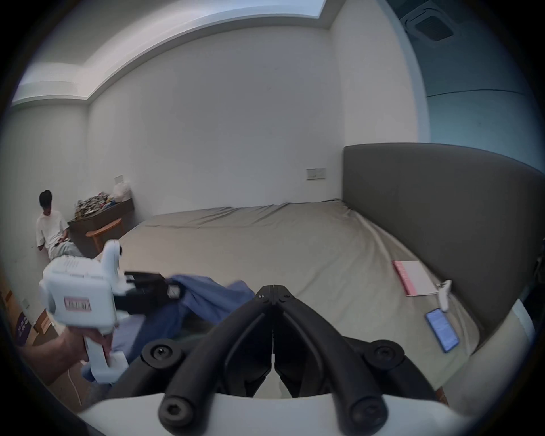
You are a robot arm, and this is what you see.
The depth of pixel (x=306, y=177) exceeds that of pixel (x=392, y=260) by 81.0 centimetres.
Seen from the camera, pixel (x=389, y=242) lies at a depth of 68.5 centimetres.
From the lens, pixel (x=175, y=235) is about 96.9 centimetres away.
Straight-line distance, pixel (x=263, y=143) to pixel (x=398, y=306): 136.5 centimetres.
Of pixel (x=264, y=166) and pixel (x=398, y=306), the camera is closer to pixel (x=398, y=306).
